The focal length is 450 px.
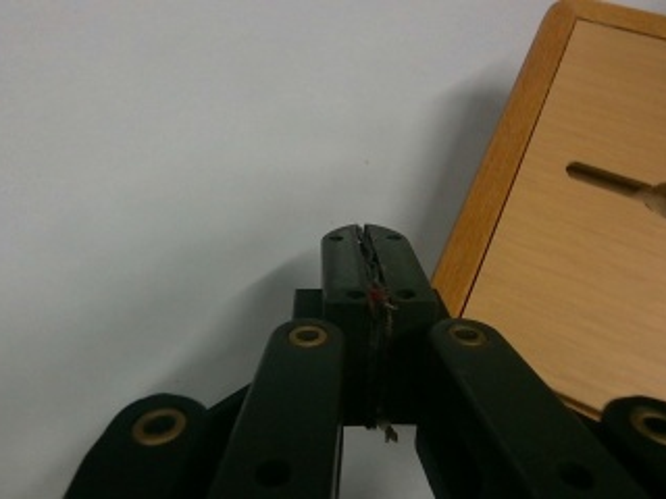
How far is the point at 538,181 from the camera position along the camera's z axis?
11.7cm

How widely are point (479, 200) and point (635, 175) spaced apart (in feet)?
0.146

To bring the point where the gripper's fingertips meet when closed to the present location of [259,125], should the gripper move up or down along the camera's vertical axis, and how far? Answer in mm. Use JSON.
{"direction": "up", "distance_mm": 41}

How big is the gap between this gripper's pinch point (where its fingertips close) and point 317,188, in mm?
31

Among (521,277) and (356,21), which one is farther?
(356,21)

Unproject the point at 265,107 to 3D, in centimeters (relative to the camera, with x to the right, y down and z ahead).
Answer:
(-2.2, -4.6, 14.6)

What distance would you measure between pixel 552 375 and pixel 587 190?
0.181 feet

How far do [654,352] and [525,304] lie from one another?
0.029 m

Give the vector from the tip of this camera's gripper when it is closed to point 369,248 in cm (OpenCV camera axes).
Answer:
(0.1, -0.2, -1.8)

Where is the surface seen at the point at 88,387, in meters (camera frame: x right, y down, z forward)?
(-0.055, 0.031, 0.099)

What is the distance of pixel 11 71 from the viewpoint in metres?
0.139

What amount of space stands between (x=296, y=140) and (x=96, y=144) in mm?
59

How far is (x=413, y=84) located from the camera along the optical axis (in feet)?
0.527

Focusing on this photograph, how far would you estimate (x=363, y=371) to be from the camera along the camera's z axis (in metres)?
0.076

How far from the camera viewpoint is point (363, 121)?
0.149 metres

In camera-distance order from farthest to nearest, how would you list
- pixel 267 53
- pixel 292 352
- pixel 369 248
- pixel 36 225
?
pixel 267 53, pixel 36 225, pixel 369 248, pixel 292 352

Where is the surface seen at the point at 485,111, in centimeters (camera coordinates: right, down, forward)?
(5.3, -4.8, 15.9)

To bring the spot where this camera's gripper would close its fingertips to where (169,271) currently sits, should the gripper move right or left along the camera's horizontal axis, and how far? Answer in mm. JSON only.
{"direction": "left", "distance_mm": 48}

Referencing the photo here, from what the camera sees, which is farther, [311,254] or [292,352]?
[311,254]

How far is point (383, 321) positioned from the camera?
75 mm

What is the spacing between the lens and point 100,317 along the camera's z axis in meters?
0.107

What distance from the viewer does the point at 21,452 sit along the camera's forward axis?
0.299ft

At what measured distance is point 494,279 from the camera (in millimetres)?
102

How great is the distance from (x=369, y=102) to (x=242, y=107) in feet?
0.140

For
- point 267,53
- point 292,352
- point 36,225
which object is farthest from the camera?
point 267,53

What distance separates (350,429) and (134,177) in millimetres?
90

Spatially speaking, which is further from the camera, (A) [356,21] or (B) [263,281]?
(A) [356,21]
